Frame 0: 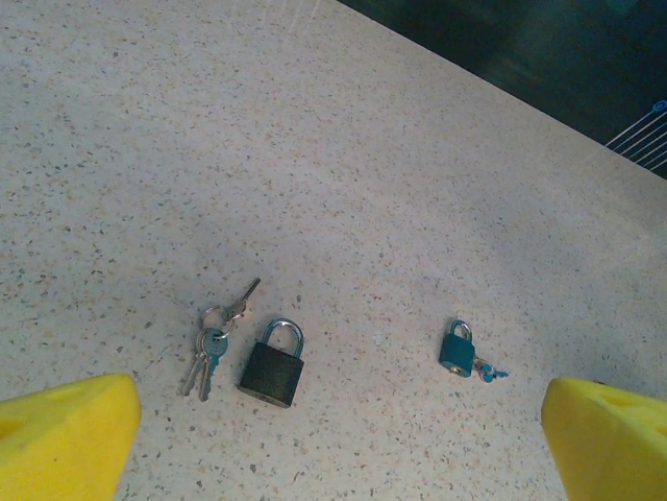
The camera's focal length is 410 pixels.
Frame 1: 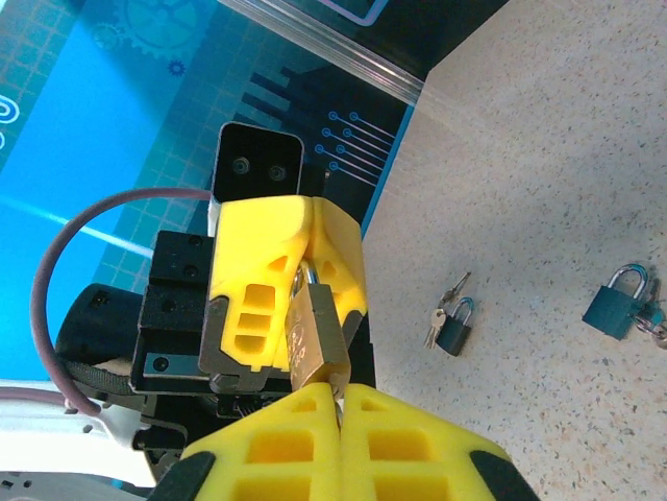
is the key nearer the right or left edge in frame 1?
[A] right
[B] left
A

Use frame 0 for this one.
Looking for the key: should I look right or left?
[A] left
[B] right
A

